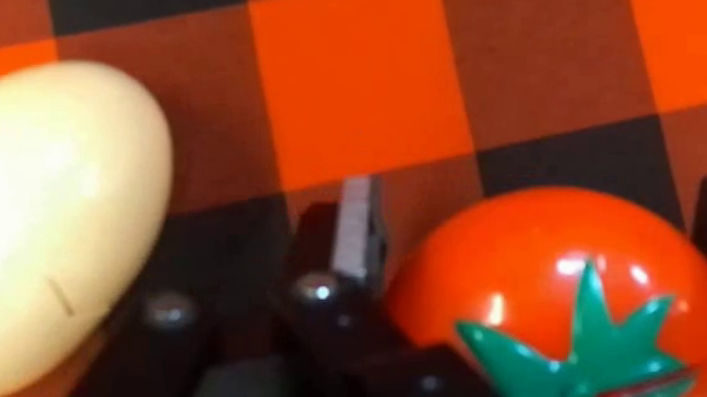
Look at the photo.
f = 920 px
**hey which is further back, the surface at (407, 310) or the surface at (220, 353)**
surface at (407, 310)

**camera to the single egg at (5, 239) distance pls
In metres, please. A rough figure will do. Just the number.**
0.15

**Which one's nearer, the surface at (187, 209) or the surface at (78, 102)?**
surface at (78, 102)

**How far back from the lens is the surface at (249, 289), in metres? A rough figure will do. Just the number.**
0.19

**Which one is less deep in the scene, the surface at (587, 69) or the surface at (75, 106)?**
surface at (75, 106)

